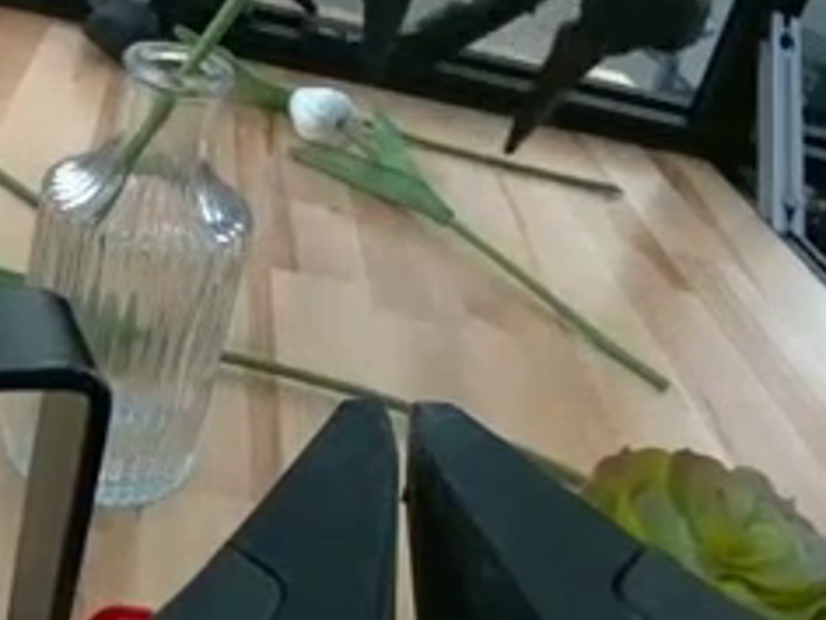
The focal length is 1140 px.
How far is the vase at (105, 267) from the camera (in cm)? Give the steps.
True size ≈ 6.4 cm
Opposite edges: (34, 258), (238, 286)
Size in the image = √((238 − 34)² + (286 − 258)²) = 206 px
Distance from the camera = focal length × true size ÷ size in the image = 1140 × 6.4 ÷ 206 = 35.4 cm
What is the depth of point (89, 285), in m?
0.336
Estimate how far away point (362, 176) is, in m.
0.624
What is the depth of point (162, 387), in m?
0.342
